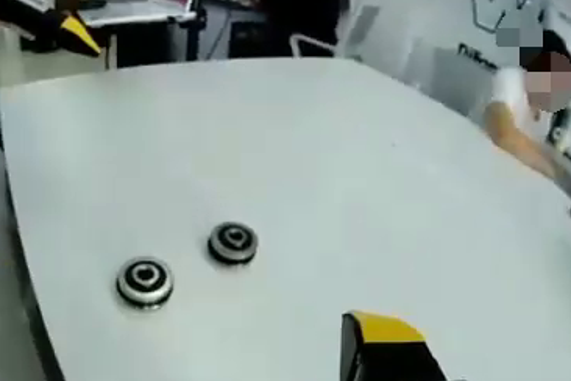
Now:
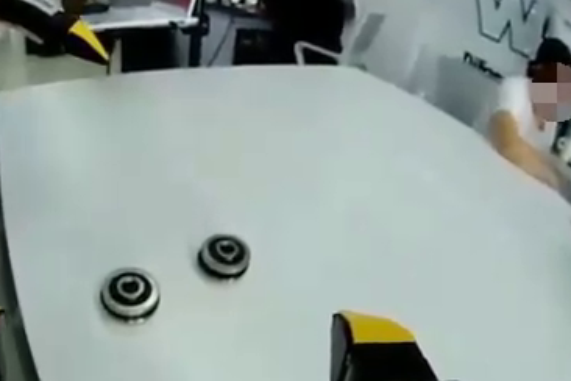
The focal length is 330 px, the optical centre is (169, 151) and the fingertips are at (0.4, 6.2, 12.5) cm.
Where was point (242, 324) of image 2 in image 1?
[251, 310]
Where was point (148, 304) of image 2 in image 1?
[163, 291]
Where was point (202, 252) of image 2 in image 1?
[211, 239]
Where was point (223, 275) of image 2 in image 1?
[232, 261]
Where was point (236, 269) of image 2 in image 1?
[244, 255]
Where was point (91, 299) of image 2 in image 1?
[107, 287]
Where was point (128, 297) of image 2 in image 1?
[144, 284]
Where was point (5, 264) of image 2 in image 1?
[18, 257]
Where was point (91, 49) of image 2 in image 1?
[84, 44]
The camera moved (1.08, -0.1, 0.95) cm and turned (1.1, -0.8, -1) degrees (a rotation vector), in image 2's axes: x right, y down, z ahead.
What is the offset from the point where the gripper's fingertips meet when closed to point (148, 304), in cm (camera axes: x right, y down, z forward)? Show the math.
Same point in image 1: (163, 291)
Lens distortion: large, but it mostly cancels out here
Corrected for the turn = (163, 291) rotated by (-1.1, 0.8, 1) degrees = (165, 298)
Parallax in x = 165 − 148 = 17 px
Pixels from centre = 165 − 169 = -4 px
Depth = (focal length × move right − pixels from centre × move ahead) / parallax = (330 × 1.08 − (-4) × 0.95) / 17 = (356.4 − (-3.8)) / 17 = 360.2 / 17 = 21.2 cm
Right of the camera ≈ -1.5 cm
Down from the camera ≈ 10.6 cm
From the fingertips = (right, down, depth) − fingertips = (-1.5, 10.6, 21.2) − (0.4, 6.2, 12.5) = (-1.9, 4.4, 8.7) cm
Is that point where the fingertips would close? no
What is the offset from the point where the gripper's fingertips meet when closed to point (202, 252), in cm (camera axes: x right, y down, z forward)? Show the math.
Same point in image 1: (211, 239)
Lens distortion: too large to triangulate
Depth by eye ≈ 26.2 cm
Right of the camera ≈ 2.7 cm
Down from the camera ≈ 8.3 cm
From the fingertips = (right, down, depth) − fingertips = (2.7, 8.3, 26.2) − (0.4, 6.2, 12.5) = (2.3, 2.1, 13.7) cm
Is that point where the fingertips would close? no
